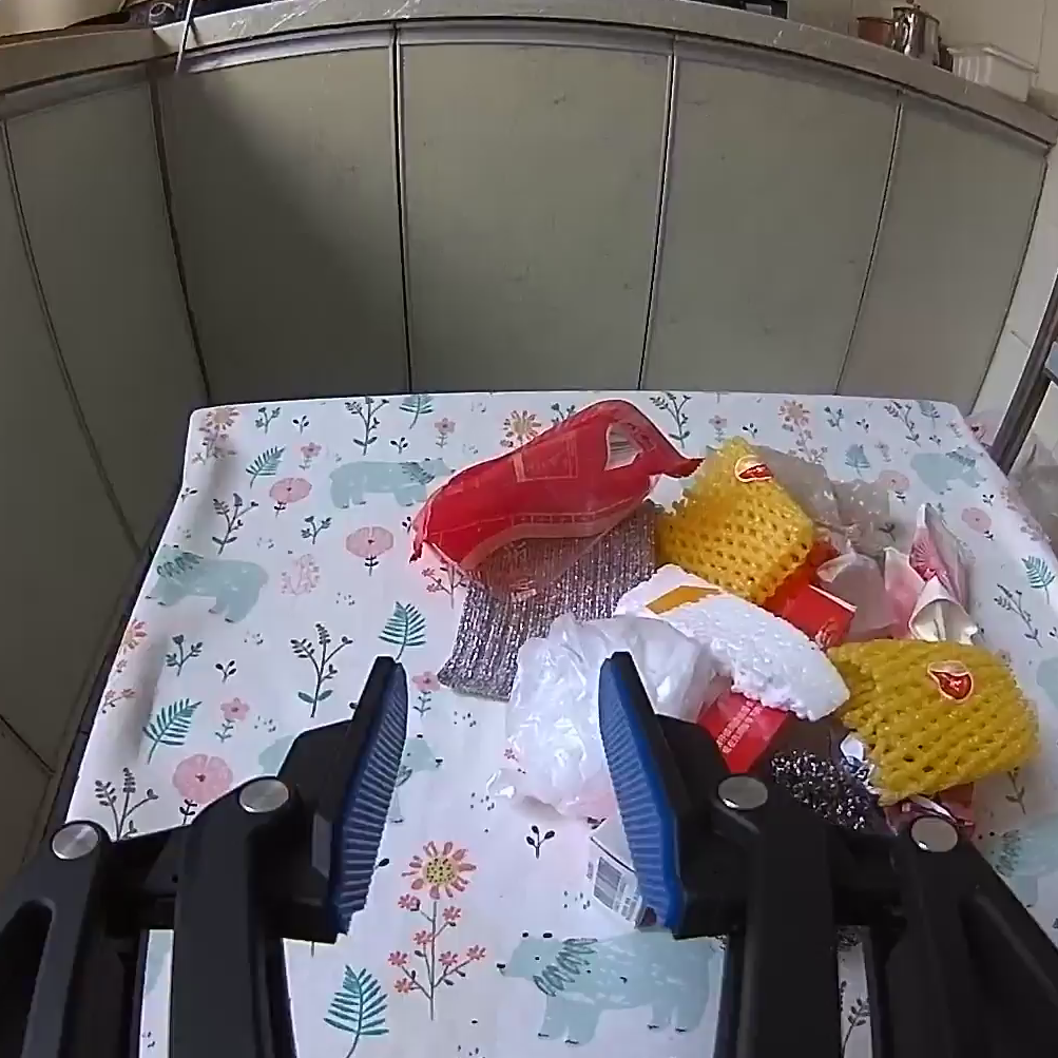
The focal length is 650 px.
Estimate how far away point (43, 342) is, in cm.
59.0
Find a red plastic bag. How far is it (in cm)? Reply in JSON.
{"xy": [573, 482], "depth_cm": 25.2}
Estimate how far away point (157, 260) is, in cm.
84.8
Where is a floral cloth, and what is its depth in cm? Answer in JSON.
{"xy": [485, 1005], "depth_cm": 15.2}
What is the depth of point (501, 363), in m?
1.078
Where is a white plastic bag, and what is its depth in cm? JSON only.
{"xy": [555, 744], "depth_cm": 18.7}
